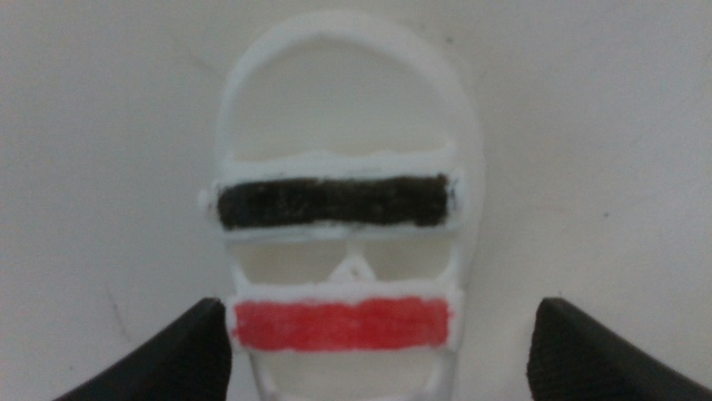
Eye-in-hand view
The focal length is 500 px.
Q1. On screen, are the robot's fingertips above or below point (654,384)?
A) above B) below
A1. A) above

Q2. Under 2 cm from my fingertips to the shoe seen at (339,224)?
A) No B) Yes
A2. A) No

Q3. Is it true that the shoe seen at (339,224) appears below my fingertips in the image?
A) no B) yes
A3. A) no

